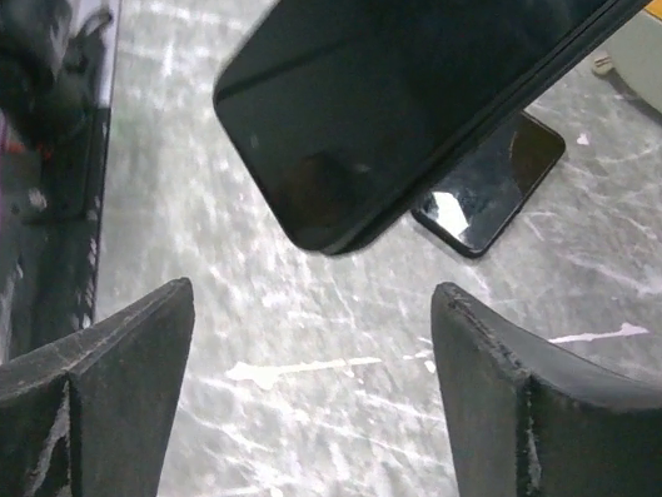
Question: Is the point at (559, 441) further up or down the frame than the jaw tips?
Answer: Down

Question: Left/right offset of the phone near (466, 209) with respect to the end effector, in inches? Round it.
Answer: Right 5 inches

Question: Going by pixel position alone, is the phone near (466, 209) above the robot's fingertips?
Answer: Yes

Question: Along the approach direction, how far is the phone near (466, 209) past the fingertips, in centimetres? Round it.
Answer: 22 centimetres

